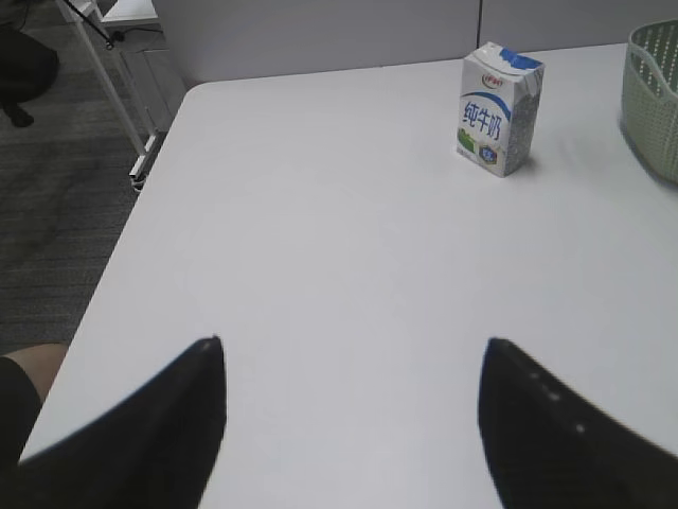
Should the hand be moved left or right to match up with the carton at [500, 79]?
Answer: right
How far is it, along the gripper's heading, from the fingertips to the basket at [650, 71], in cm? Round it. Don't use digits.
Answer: thirty-six centimetres
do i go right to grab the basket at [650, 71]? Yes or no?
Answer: yes
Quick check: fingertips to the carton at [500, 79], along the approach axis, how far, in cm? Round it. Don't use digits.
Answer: thirty-four centimetres
